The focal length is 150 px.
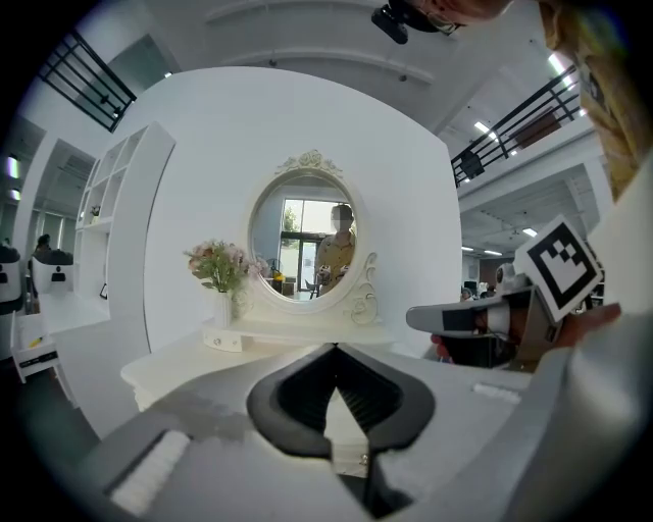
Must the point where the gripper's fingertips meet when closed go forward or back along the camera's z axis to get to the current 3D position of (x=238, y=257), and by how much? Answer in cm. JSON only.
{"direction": "forward", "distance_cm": 38.3}

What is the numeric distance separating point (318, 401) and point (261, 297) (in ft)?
1.873

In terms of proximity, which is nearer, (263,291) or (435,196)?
(263,291)

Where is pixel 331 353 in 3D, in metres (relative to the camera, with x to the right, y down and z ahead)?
(0.000, 0.060, 0.094)

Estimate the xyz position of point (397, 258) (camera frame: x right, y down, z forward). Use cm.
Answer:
(29.4, -2.4, 65.2)

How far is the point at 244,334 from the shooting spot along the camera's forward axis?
46.0cm

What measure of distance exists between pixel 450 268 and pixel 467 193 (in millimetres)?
2681

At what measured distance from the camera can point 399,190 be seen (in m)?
0.669

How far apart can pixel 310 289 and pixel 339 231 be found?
0.272 m

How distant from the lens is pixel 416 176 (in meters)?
0.690

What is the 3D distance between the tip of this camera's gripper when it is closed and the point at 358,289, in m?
0.515

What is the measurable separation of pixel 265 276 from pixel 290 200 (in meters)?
0.351

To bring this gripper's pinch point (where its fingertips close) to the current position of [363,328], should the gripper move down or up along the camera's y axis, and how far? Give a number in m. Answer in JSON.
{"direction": "down", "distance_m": 0.212}

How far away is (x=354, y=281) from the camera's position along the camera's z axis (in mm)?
604

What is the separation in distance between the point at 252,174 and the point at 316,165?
30.3 cm

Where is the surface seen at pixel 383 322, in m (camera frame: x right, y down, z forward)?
(0.226, 0.256, 0.626)

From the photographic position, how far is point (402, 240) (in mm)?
659

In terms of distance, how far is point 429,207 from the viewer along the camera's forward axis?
0.690m

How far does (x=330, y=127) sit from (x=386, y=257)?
727 millimetres

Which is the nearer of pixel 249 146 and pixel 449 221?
pixel 249 146

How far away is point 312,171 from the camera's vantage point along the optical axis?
24.02 inches

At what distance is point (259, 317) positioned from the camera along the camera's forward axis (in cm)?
58.2

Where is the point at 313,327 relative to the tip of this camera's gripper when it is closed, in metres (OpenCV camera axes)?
(-0.076, 0.199, 0.467)

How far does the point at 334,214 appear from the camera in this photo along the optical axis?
2.152 ft
